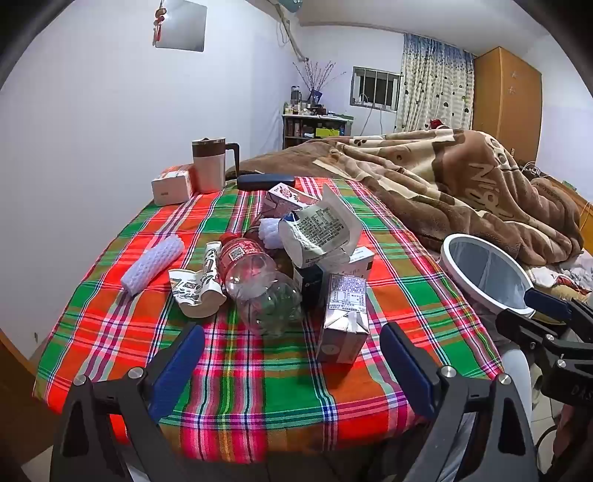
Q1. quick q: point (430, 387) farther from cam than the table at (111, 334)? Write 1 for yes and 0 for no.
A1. 0

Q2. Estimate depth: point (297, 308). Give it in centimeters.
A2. 20.1 centimeters

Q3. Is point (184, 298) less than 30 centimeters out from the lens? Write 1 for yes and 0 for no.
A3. 1

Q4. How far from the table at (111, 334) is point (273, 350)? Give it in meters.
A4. 0.190 meters

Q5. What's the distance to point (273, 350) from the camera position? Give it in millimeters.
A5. 205 millimeters

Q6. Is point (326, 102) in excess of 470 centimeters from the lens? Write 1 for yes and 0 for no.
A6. 0

